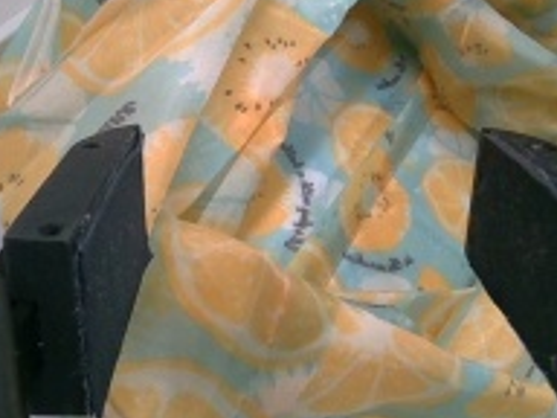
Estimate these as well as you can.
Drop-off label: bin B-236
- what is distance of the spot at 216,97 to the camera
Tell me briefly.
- It's about 154 mm away.
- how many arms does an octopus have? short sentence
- An octopus has eight arms.
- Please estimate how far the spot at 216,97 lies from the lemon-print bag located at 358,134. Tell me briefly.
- approx 129 mm
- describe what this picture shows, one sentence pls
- A gripper's view of crumpled, thin material covered in a printed pattern of fruit slices and dark lettering.
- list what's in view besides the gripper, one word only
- fabric
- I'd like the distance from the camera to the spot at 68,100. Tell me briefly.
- 132 mm, roughly.
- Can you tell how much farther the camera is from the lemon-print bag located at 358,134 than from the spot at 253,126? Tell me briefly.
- 117 mm behind.
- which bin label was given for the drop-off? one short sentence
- The drop-off label is bin B-236.
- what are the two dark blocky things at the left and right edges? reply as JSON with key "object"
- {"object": "gripper fingers"}
